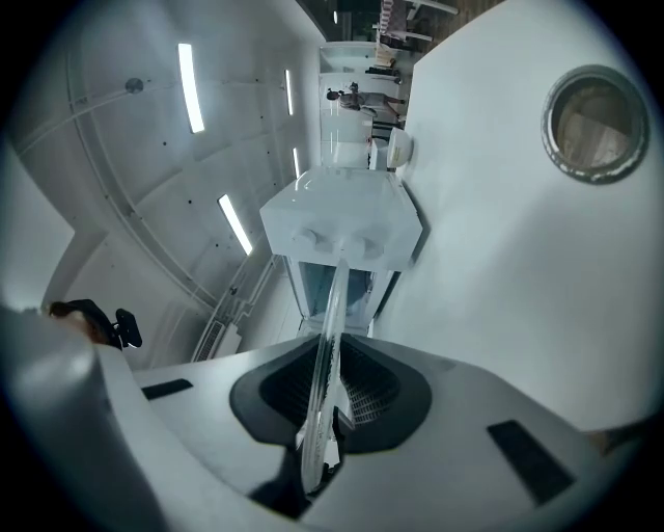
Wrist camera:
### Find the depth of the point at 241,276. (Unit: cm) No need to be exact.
about 324 centimetres

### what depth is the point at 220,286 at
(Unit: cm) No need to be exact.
about 296 centimetres

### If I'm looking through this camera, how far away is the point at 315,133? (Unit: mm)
about 3997 millimetres

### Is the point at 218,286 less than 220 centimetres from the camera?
no

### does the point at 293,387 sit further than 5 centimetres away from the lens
yes

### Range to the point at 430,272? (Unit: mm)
about 196 millimetres

